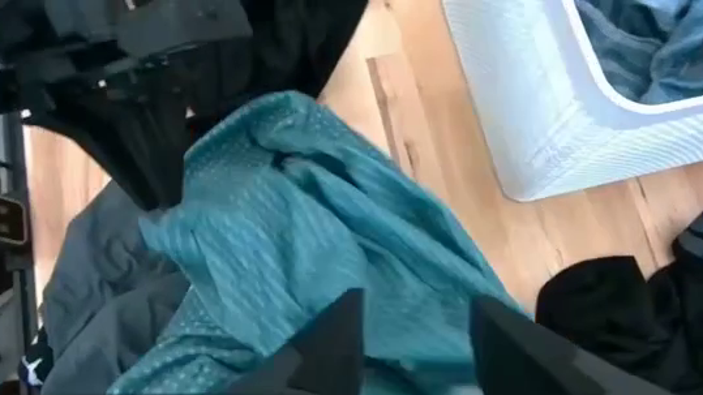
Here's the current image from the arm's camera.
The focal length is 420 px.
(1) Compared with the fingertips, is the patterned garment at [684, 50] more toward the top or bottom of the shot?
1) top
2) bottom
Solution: 1)
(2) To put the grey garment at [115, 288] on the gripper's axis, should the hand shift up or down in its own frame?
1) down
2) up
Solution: 1)
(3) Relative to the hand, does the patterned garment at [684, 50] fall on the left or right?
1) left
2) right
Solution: 2)
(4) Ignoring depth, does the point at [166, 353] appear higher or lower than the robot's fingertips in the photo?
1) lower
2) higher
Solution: 1)
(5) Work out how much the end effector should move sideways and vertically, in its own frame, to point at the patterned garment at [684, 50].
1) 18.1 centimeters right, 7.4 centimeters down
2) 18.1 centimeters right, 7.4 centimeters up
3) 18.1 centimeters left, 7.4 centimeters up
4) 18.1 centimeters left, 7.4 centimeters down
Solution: 2)
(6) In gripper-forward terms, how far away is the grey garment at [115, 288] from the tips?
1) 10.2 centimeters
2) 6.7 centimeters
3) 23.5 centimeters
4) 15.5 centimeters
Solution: 3)
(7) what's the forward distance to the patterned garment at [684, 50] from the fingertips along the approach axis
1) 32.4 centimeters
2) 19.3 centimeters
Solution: 2)
